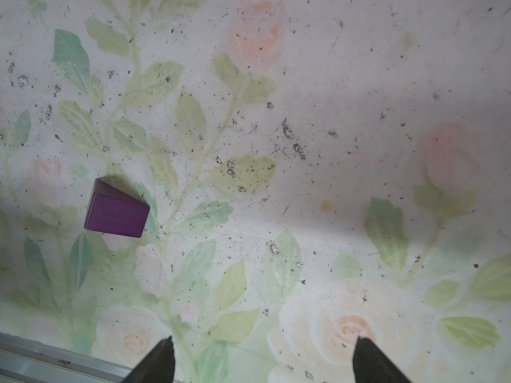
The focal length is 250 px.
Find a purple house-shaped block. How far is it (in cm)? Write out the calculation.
Pixel: (116, 213)
Opposite edges: (112, 233), (123, 193)
Apparent size = sqrt((123 - 112)**2 + (233 - 193)**2) = 41 px
Actual size ~ 3.2 cm
Distance from the camera = focal length * actual size / apparent size = 250 * 3.2 / 41 = 19.5 cm
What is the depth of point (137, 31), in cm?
19.7
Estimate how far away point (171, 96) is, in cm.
19.8
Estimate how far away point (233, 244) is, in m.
0.203
